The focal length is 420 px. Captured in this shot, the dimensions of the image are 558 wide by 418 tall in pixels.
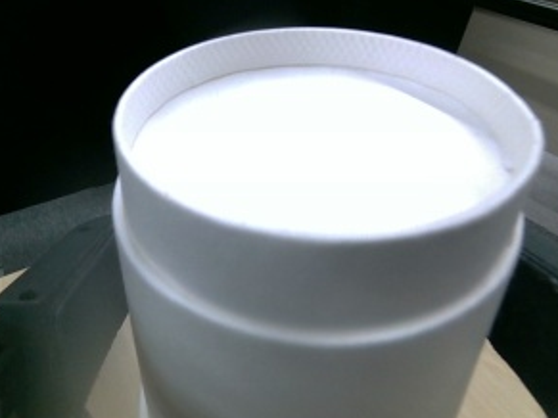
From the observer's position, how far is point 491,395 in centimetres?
37.5

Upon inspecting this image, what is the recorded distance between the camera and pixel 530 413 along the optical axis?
0.36 m

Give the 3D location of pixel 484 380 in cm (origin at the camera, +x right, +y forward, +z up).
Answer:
(18.6, 38.7, -15.6)

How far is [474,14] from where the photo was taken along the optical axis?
4.567ft

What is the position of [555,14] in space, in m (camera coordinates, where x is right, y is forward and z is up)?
(0.563, 0.880, 0.398)

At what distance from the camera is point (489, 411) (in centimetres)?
36.5

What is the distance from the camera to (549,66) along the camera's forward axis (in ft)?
4.19

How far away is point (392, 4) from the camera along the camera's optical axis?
106.1 centimetres

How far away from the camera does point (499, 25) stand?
1351 millimetres

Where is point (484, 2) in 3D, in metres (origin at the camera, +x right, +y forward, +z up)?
(0.475, 0.989, 0.479)

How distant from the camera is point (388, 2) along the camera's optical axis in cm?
105.3

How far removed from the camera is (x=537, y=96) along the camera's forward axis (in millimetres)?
1326
